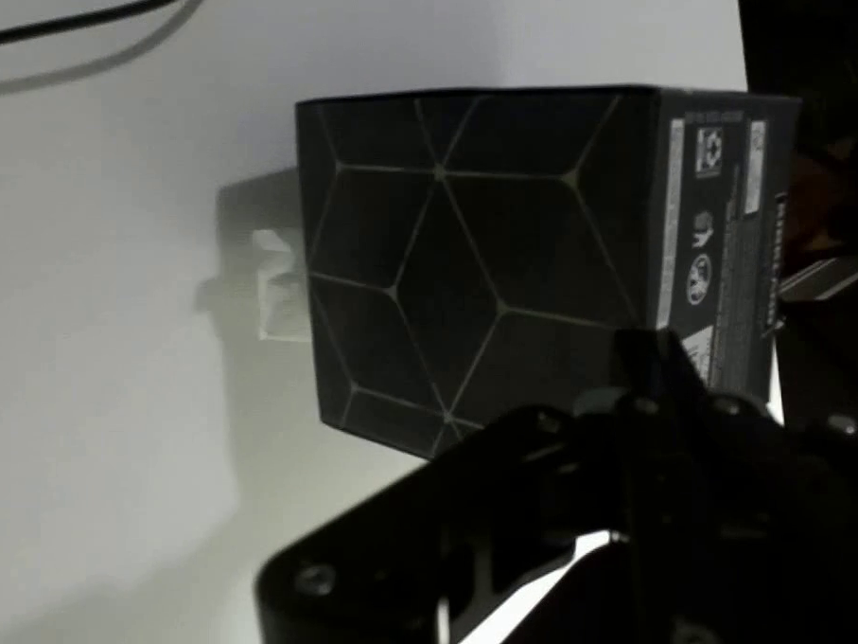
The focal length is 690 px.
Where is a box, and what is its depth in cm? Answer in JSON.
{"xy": [473, 245], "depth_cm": 19.5}
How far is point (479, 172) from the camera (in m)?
0.187
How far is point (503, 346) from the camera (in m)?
0.196
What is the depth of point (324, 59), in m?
0.269
